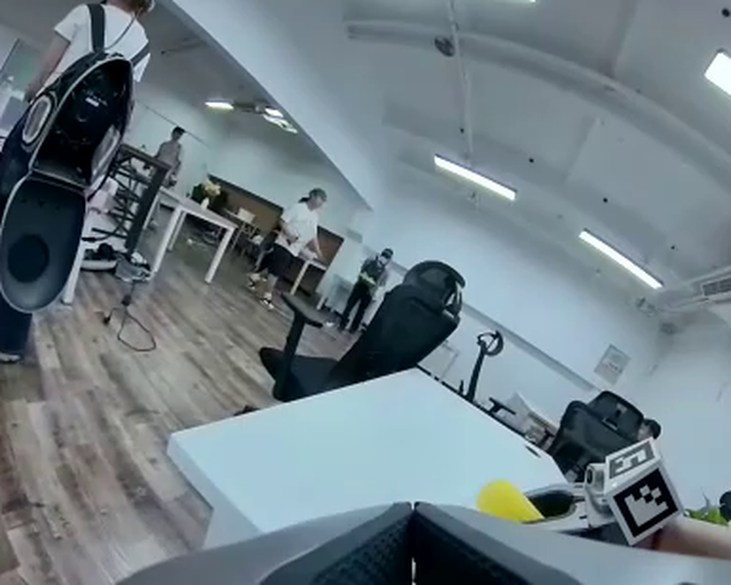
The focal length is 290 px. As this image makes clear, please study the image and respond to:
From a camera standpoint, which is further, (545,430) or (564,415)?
(545,430)

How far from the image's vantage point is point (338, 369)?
3.395 ft

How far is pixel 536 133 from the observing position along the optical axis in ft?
9.80

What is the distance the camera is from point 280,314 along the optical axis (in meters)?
3.68

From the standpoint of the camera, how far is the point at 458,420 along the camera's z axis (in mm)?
660

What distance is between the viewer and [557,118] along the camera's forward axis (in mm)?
2582

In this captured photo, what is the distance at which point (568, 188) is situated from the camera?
3.26 metres

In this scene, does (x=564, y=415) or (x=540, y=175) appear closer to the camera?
(x=564, y=415)

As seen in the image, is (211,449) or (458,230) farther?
(458,230)

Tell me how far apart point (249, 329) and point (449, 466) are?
2.60 metres

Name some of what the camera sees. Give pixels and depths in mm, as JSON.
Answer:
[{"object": "corn cob", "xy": [511, 500], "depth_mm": 233}]

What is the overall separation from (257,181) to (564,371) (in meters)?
6.54

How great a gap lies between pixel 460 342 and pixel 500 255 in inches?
62.99

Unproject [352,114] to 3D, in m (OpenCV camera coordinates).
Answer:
(-0.229, -2.476, 3.900)

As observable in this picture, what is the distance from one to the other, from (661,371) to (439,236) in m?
4.22

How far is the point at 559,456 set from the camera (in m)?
1.29

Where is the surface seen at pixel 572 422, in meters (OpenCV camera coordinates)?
(1.181, 0.700, 1.266)

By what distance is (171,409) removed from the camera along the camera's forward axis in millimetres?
1162
